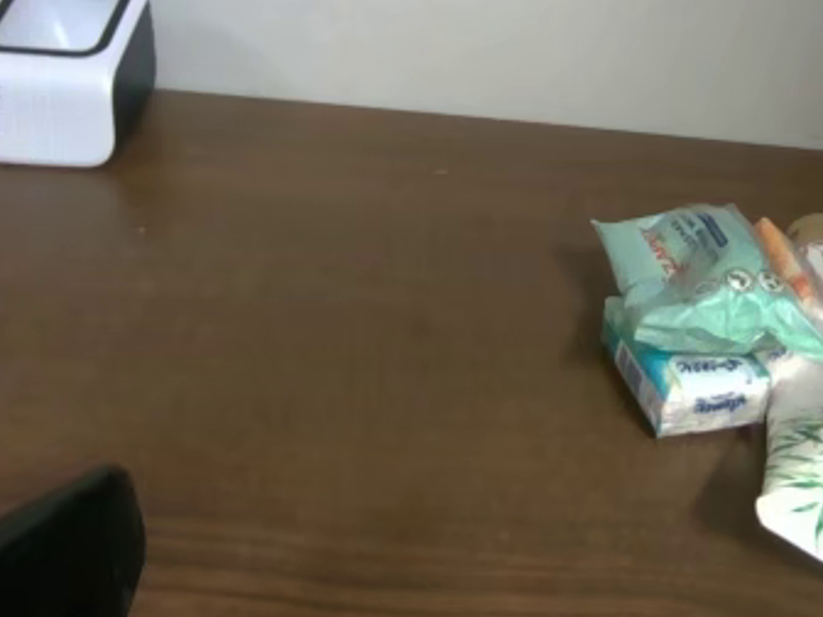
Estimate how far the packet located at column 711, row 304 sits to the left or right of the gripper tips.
Right: 7.4 cm.
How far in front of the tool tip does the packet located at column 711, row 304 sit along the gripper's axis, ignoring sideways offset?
About 22.0 cm.
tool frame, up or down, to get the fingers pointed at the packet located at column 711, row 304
Down.
